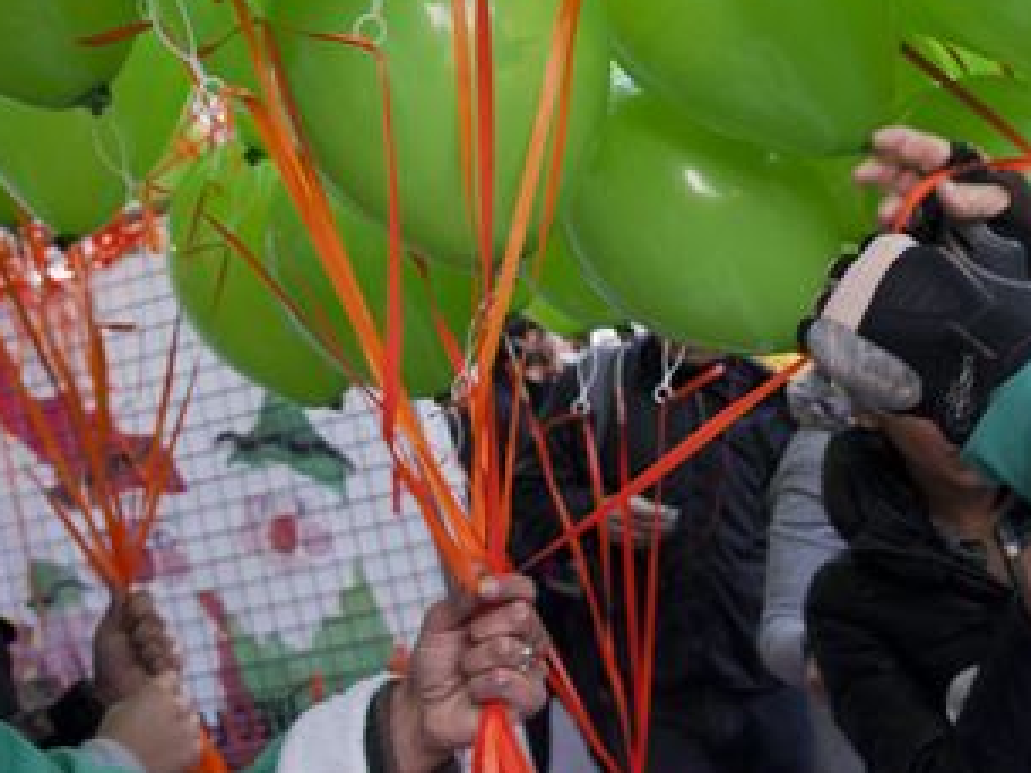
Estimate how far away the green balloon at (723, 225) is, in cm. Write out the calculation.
Endpoints: (571, 181), (817, 287)
Real span ≈ 24.6 cm
Span in the image = sqrt((817 - 571)^2 + (287 - 181)^2) = 268 px
Focal length ≈ 1620 px
Depth = focal length * real span / span in the image = 1620 * 24.6 / 268 = 148.7 cm
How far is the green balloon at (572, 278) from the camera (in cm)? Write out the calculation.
Endpoints: (552, 229), (615, 326)
Real span ≈ 12.9 cm
Span in the image = sqrt((615 - 552)^2 + (326 - 229)^2) = 116 px
Depth = focal length * real span / span in the image = 1620 * 12.9 / 116 = 180.2 cm
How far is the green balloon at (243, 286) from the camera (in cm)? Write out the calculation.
Endpoints: (218, 155), (313, 409)
Real span ≈ 32.2 cm
Span in the image = sqrt((313 - 218)^2 + (409 - 155)^2) = 271 px
Depth = focal length * real span / span in the image = 1620 * 32.2 / 271 = 192.5 cm
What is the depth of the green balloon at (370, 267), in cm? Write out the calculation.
Endpoints: (265, 215), (464, 344)
Real span ≈ 24.5 cm
Span in the image = sqrt((464 - 265)^2 + (344 - 215)^2) = 237 px
Depth = focal length * real span / span in the image = 1620 * 24.5 / 237 = 167.5 cm
